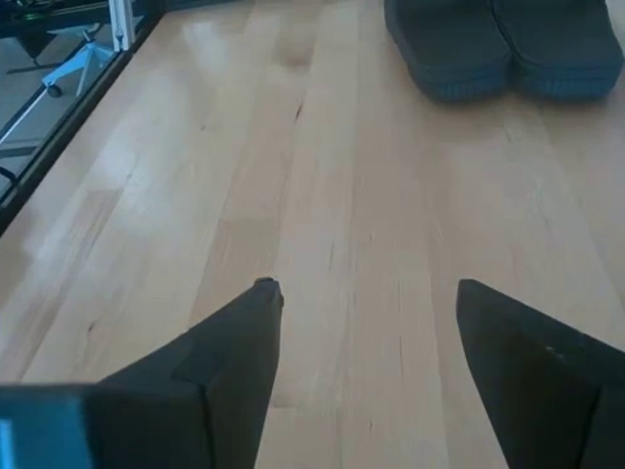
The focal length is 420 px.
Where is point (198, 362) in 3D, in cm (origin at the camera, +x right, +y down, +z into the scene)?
(-1.6, 1.9, 6.2)

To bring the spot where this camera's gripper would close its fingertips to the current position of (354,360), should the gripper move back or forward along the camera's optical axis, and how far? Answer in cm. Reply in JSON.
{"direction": "forward", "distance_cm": 10.9}

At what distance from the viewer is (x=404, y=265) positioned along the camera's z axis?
9.82 inches

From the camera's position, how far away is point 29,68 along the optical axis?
275.0 centimetres

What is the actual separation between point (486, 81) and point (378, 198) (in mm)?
133

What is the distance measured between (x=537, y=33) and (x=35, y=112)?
8.663ft

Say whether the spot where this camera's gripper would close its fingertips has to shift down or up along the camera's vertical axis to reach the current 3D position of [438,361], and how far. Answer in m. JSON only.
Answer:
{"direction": "down", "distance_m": 0.045}

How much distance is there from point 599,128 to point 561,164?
49mm

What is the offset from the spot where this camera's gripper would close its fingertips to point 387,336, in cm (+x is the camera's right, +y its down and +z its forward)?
(2.3, 3.6, 11.4)

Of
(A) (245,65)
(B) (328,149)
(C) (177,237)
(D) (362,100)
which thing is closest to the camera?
(C) (177,237)

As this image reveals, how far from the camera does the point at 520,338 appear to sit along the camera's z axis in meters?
0.08

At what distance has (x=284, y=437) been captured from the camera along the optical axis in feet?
0.66

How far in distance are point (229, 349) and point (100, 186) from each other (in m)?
0.35

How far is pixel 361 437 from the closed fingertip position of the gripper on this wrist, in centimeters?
11.3

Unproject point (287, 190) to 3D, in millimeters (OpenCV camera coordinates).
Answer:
(-18, -32, 315)

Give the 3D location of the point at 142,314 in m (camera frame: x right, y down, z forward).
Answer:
(-0.104, 0.049, 0.267)

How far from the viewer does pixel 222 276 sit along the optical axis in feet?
0.90

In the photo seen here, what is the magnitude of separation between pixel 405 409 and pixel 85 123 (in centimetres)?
42.4

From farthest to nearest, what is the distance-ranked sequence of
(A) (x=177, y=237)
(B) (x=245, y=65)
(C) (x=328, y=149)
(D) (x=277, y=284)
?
(B) (x=245, y=65)
(C) (x=328, y=149)
(A) (x=177, y=237)
(D) (x=277, y=284)

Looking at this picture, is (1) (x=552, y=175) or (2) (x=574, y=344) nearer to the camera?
(2) (x=574, y=344)

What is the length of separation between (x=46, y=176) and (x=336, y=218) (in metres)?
0.28

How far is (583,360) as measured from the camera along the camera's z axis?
2.47 inches

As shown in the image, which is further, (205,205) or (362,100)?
(362,100)

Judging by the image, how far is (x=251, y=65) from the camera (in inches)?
18.12

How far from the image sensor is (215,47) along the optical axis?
0.51m

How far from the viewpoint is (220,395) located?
59 millimetres
